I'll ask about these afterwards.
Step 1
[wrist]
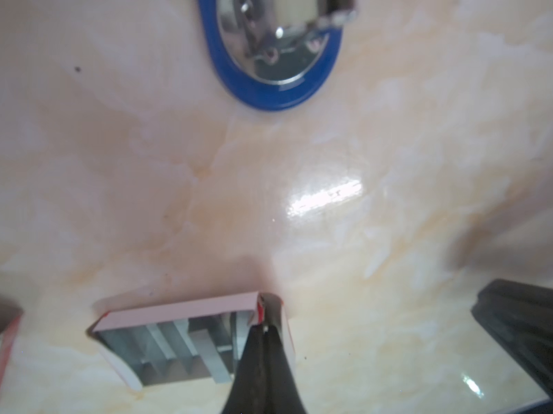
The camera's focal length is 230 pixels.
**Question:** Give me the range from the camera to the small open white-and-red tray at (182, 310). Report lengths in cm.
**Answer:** The small open white-and-red tray at (182, 310) sits about 9.3 cm away.

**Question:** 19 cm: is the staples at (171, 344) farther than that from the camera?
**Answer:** no

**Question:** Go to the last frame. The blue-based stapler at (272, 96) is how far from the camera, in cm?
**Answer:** That's 6.6 cm.

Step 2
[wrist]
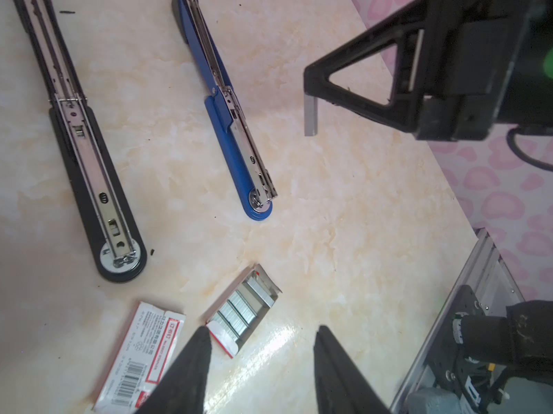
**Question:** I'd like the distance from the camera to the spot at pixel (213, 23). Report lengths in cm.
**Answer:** 32.3 cm, roughly.

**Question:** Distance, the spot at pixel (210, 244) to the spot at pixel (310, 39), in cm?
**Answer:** Straight line: 41.5 cm.

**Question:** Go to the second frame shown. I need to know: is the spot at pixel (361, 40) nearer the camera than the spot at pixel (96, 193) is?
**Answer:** yes

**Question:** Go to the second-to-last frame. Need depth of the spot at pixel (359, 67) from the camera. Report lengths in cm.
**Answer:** 7.4 cm, roughly.

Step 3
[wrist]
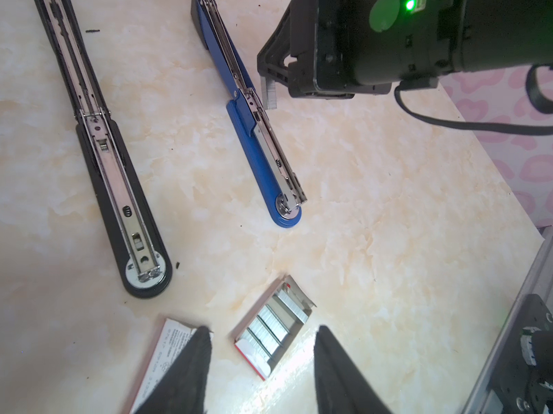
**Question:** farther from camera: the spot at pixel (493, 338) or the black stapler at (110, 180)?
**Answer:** The spot at pixel (493, 338) lies farther out.

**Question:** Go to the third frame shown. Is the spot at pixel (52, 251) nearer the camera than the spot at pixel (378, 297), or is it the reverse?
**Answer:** The closer one is the spot at pixel (52, 251).

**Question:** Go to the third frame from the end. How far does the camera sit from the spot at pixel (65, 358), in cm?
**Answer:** The depth is 10.1 cm.

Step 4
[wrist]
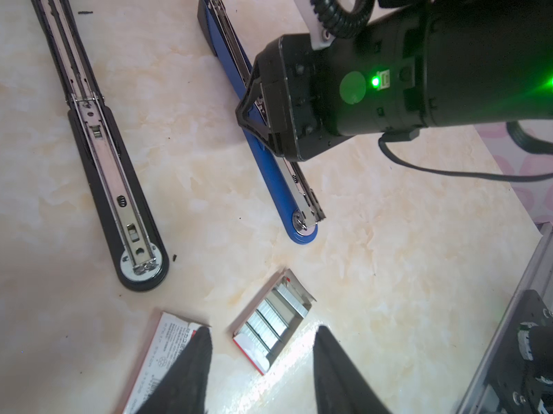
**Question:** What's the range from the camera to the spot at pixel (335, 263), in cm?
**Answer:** Roughly 26.1 cm.

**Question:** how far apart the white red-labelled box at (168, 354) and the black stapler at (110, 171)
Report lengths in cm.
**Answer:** Looks like 13.1 cm.

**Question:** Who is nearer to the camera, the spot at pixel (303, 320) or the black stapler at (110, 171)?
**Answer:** The closer one is the black stapler at (110, 171).

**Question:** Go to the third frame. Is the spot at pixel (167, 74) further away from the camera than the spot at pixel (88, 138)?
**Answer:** yes

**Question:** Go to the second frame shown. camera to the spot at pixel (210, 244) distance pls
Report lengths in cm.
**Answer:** About 23.4 cm from the camera.

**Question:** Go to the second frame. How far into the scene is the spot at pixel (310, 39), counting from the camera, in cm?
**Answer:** Estimated at 44.4 cm.

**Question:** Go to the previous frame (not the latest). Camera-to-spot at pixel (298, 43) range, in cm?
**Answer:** 13.7 cm, roughly.

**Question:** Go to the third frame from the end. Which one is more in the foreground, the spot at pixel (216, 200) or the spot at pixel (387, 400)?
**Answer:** The spot at pixel (216, 200) is closer.

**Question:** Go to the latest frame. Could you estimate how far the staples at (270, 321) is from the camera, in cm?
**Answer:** About 21.1 cm from the camera.

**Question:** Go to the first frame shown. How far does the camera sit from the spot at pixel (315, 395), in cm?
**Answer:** Roughly 14.9 cm.

